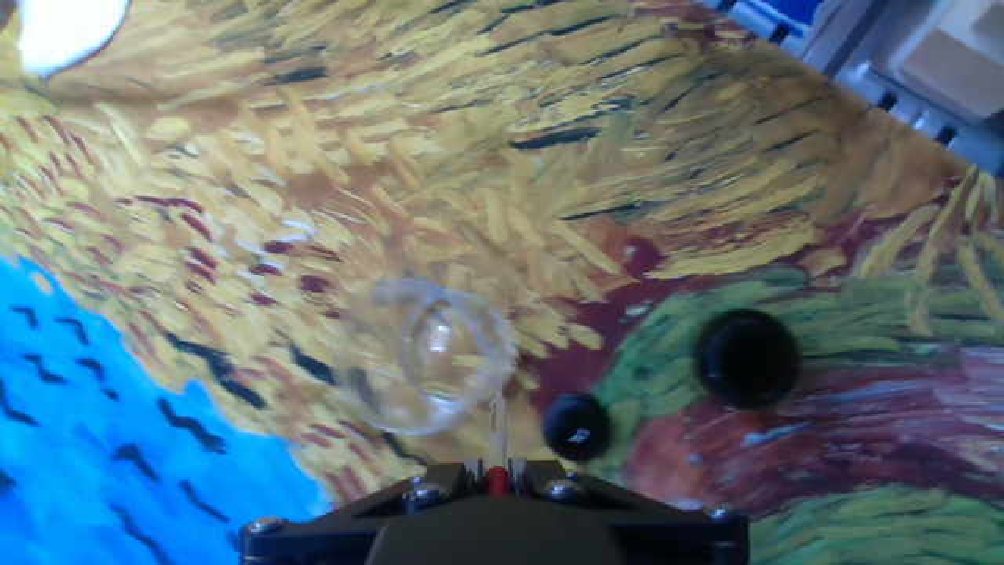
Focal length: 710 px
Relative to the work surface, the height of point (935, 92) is 0.9 inches.
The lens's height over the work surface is 18.8 inches.
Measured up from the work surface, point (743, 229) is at 0.0 inches.
